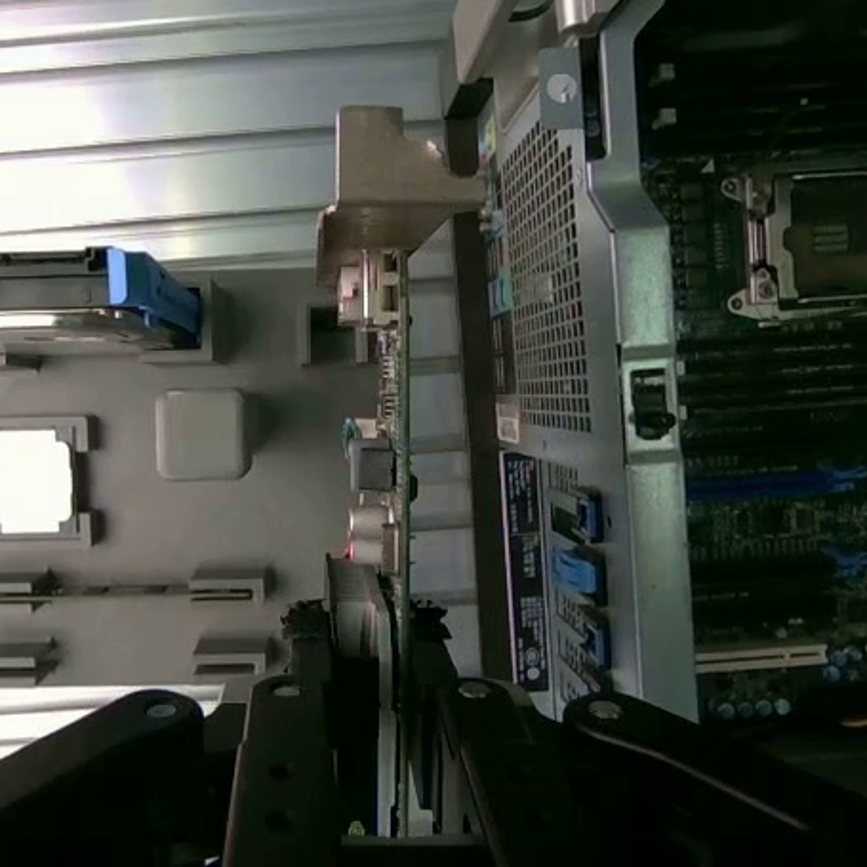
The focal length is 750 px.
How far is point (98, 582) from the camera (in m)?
0.376
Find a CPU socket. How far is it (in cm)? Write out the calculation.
Pixel: (831, 227)
Endpoints: (823, 160), (833, 313)
Size in pixels = sqrt((833 - 823)^2 + (313 - 160)^2) = 153 px
True size ≈ 7.3 cm
Depth = focal length * true size / size in pixels = 750 * 7.3 / 153 = 35.8 cm
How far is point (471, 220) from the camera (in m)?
0.356
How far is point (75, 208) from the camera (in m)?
0.379
